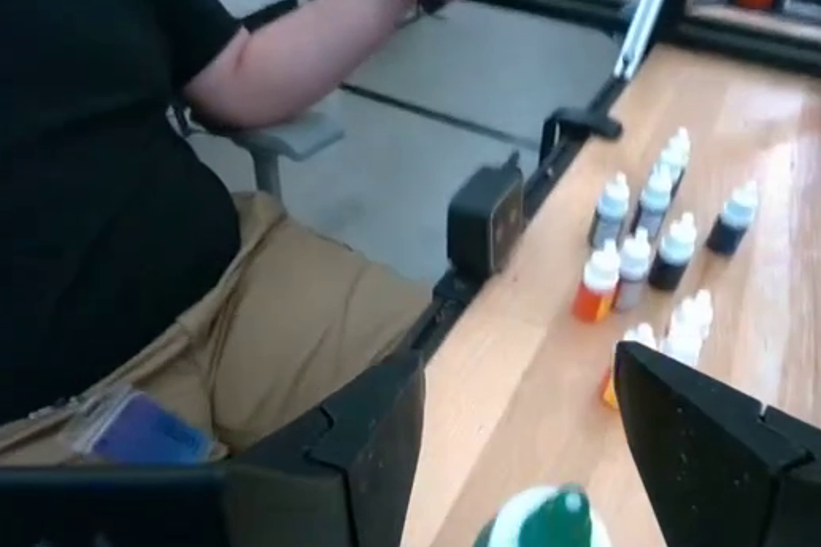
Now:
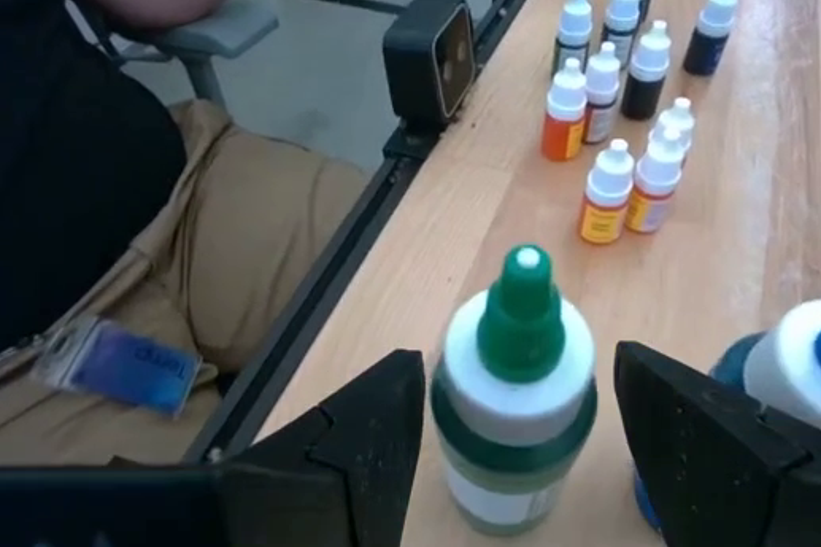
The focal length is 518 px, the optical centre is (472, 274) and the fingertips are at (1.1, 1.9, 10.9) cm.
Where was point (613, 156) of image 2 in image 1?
[640, 332]
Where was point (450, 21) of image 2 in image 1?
[507, 194]
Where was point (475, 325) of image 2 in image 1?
[518, 529]
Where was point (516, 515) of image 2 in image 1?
out of view
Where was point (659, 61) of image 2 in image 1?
[686, 248]
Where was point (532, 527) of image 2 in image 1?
out of view
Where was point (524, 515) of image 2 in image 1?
out of view
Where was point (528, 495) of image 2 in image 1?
out of view
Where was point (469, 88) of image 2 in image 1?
[515, 242]
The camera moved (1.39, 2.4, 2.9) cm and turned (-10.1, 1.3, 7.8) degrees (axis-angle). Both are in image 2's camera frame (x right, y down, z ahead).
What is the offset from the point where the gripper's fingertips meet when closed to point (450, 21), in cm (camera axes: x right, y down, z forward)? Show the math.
Match in image 1: (507, 194)
Lens distortion: small
With the camera's turn undone = (507, 194) rotated by (10.1, -1.3, -7.8) degrees = (478, 94)
Disparity in y = 94 − 21 = 73 px
Pixels from centre = 94 − 274 = -180 px
Depth = (focal length × move down − pixels from centre × move ahead) ÷ disparity = (518 × 2.4 − (-180) × 2.9) ÷ 73 = (1243.2 − (-522)) ÷ 73 = 1765.2 ÷ 73 = 24.2 cm
Right of the camera = (x − centre x) × depth ÷ focal length = (450 − 472) × 24.2 ÷ 518 = -1.0 cm
Down from the camera = (y − centre y) × depth ÷ focal length = (21 − 274) × 24.2 ÷ 518 = -11.8 cm
Offset = (right, down, depth) − fingertips = (-1.0, -11.8, 24.2) − (1.1, 1.9, 10.9) = (-2.1, -13.7, 13.3) cm
Would the fingertips close on that exact spot? no
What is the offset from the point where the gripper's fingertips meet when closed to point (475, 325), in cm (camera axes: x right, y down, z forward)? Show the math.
Match in image 1: (518, 529)
Lens distortion: small
With the camera's turn undone = (518, 529) rotated by (10.1, -1.3, -7.8) degrees = (529, 416)
Disparity in y = 416 − 325 = 91 px
Pixels from centre = 416 − 274 = 142 px
Depth = (focal length × move down − pixels from centre × move ahead) ÷ disparity = (518 × 2.4 − 142 × 2.9) ÷ 91 = (1243.2 − 411.8) ÷ 91 = 831.4 ÷ 91 = 9.1 cm
Right of the camera = (x − centre x) × depth ÷ focal length = (475 − 472) × 9.1 ÷ 518 = 0.1 cm
Down from the camera = (y − centre y) × depth ÷ focal length = (325 − 274) × 9.1 ÷ 518 = 0.9 cm
Offset = (right, down, depth) − fingertips = (0.1, 0.9, 9.1) − (1.1, 1.9, 10.9) = (-1.0, -1.0, -1.8) cm
Would the fingertips close on that exact spot? maybe
